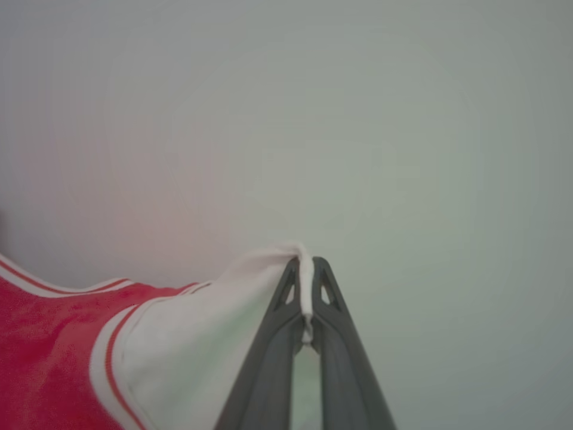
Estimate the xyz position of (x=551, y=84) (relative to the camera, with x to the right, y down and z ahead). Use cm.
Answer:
(13.9, -6.9, 14.6)

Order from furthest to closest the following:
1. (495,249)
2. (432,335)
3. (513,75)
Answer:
(432,335) → (495,249) → (513,75)

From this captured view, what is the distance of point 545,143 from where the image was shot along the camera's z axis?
0.15 m

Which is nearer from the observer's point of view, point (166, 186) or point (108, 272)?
point (166, 186)

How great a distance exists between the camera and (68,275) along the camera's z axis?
24.8 cm

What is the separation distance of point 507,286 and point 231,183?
0.622 feet

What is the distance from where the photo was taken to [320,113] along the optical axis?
0.575 ft

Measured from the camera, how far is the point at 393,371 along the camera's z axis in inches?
8.15

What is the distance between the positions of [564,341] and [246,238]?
0.744ft

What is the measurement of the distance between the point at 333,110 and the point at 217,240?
0.12m

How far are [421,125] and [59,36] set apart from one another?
9.10 inches

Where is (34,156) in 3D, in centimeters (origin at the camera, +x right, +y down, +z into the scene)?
(-18.4, -4.3, 22.6)

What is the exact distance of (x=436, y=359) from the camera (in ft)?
0.65

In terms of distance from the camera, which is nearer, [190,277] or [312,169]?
[312,169]

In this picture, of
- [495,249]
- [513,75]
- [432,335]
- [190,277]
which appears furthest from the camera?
[190,277]

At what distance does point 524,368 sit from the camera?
7.27 inches

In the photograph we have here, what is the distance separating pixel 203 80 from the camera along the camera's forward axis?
0.609ft

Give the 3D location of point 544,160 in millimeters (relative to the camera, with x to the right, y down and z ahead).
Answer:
(144, -31, 154)

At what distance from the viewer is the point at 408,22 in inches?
6.11

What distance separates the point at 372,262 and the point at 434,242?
0.04 meters

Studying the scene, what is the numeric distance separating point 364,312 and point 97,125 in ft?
0.73

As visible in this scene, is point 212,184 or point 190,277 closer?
point 212,184

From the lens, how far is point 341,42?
0.16 metres
